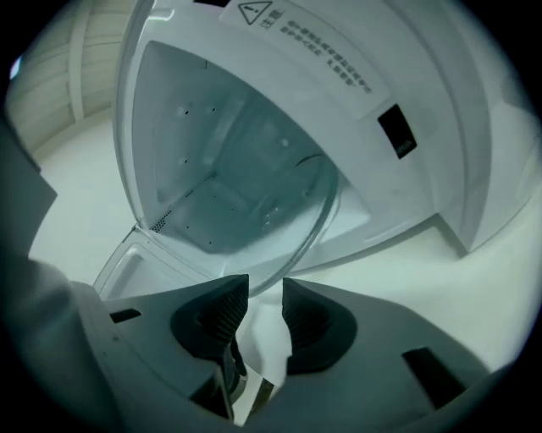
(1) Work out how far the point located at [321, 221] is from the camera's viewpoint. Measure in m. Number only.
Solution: 0.110
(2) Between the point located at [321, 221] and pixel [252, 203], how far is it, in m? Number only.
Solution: 0.337
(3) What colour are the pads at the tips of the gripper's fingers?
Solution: The pads are black.
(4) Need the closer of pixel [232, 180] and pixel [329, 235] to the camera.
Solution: pixel [329, 235]
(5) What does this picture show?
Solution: A wide-angle view past two dark-tipped gripper fingers shows a white appliance-like machine with an open, empty-looking compartment and a warning label.
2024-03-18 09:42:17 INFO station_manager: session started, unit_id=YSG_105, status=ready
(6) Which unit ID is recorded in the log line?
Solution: The recorded unit ID is YSG_105.
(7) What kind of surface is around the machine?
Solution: The machine is surrounded by a plain, pale, smooth surface.
